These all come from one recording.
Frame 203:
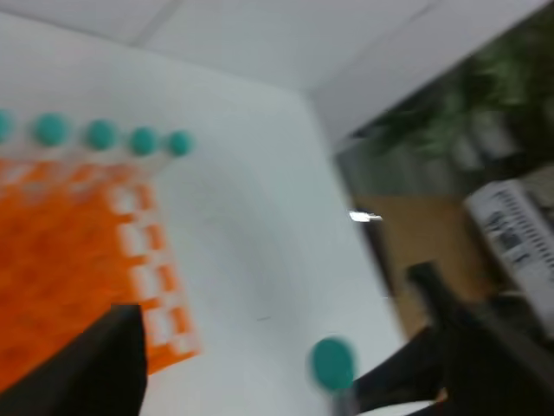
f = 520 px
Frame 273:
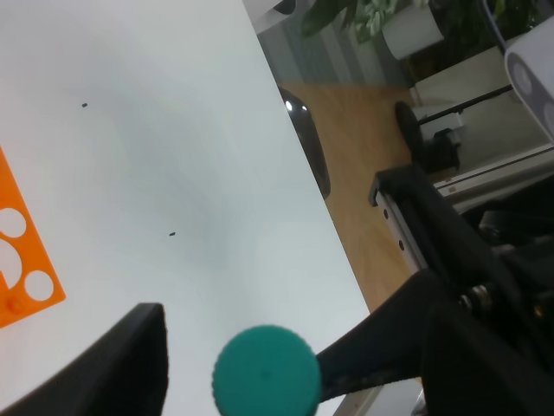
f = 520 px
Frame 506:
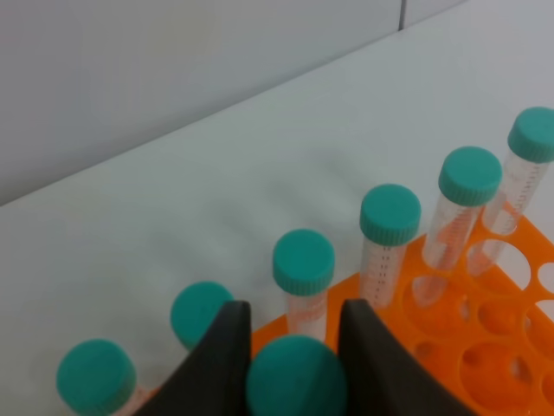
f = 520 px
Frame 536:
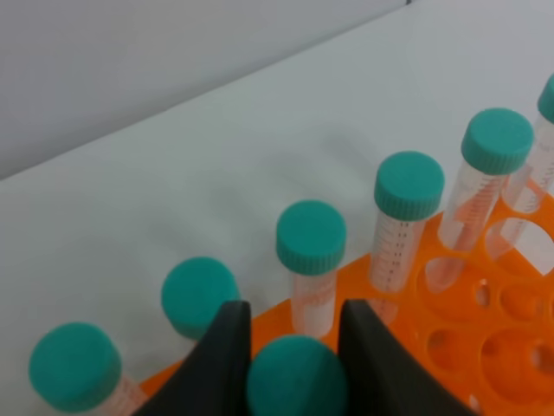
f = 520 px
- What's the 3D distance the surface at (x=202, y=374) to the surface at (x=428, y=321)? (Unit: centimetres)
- 13.5 cm
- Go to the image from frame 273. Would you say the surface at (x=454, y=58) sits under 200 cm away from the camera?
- no
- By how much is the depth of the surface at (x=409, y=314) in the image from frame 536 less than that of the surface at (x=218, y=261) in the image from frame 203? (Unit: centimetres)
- 42.1 cm
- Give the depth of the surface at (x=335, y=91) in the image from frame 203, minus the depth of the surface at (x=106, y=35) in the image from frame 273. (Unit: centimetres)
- 47.6 cm
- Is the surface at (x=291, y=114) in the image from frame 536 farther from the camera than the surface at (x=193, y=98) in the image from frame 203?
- no
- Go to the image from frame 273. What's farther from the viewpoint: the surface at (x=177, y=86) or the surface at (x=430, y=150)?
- the surface at (x=430, y=150)
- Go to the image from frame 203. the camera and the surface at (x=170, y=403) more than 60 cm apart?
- no
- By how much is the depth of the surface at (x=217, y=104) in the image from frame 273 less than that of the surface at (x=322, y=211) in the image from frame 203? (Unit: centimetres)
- 18.8 cm
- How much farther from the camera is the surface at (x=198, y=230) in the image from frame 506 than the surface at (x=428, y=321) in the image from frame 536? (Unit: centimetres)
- 14.4 cm
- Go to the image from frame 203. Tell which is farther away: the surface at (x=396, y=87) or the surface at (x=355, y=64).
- the surface at (x=396, y=87)
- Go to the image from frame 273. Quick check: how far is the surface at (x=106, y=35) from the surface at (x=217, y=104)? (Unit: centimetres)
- 15.2 cm
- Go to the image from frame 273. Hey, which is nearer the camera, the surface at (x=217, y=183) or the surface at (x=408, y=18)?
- the surface at (x=217, y=183)
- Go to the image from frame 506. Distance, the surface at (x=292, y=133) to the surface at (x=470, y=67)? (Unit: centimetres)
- 16.1 cm
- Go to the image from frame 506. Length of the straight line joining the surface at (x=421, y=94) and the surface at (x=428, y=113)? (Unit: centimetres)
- 2.3 cm
